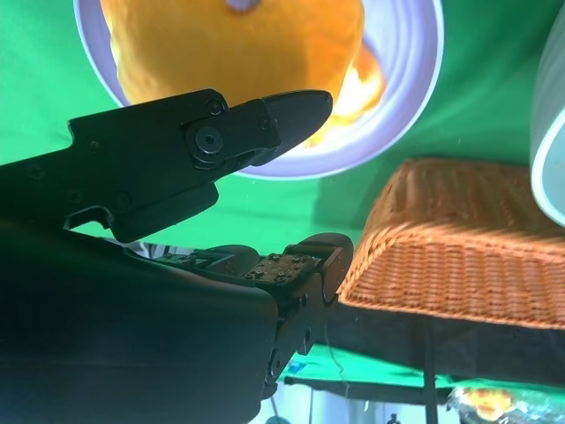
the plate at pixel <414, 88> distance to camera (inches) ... 8
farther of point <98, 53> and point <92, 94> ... point <92, 94>
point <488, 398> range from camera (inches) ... 33
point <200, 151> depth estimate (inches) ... 3
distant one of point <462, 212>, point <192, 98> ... point <462, 212>
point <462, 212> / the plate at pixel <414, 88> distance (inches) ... 3
